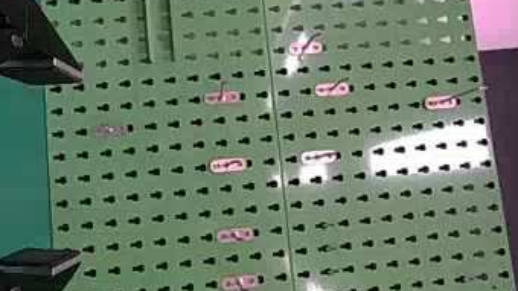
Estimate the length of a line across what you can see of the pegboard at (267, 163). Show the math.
Physical size ≈ 115.3 cm
Opposite edges: (51, 163), (492, 163)
Size in pixels = 492 − 51 = 441 px
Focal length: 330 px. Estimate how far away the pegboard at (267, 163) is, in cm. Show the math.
Depth = focal length × physical size / size in pixels = 330 × 115.3 / 441 = 86.3 cm
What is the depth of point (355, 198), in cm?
80.5
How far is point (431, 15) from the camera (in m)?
0.877
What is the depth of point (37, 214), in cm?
78.4
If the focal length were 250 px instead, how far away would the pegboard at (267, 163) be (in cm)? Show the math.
Depth = focal length × physical size / size in pixels = 250 × 115.3 / 441 = 65.4 cm
